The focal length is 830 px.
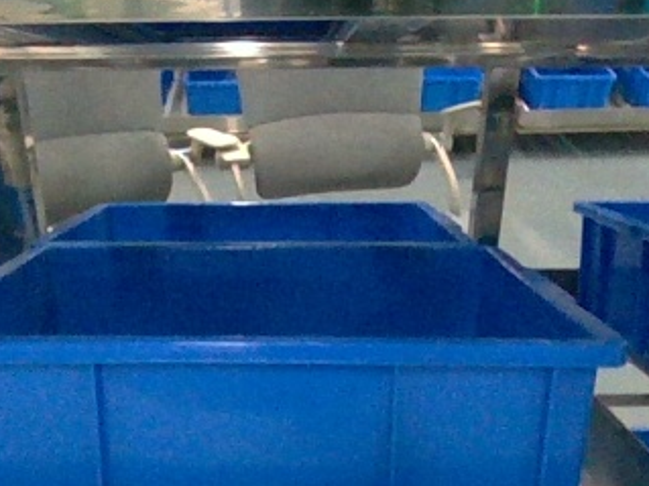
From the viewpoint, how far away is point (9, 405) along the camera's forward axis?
1.662ft

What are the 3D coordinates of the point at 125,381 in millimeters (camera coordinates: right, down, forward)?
(-125, 87, 504)

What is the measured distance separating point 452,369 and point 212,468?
168 mm

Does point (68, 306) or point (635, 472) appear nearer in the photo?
point (635, 472)

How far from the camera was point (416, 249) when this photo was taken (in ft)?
2.727

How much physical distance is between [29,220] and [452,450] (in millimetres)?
772

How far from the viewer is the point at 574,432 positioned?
52.6 cm

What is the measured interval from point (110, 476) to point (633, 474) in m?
0.398

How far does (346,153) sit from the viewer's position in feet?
5.899

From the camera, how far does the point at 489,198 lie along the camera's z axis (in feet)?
3.668

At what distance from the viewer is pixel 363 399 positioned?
511 millimetres

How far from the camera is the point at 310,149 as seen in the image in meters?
1.770

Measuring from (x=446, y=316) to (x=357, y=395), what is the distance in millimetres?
334

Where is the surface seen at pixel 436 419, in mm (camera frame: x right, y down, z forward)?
(71, 113, 517)

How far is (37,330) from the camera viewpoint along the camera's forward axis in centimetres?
76.0

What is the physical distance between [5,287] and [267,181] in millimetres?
1094

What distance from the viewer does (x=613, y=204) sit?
1.177 metres

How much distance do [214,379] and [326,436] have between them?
0.081 meters

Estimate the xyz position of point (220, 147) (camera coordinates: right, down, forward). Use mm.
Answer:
(-197, -178, 1589)
